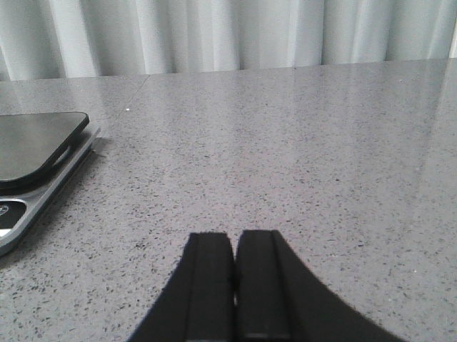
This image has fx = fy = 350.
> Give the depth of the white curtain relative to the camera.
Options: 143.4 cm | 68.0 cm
68.0 cm
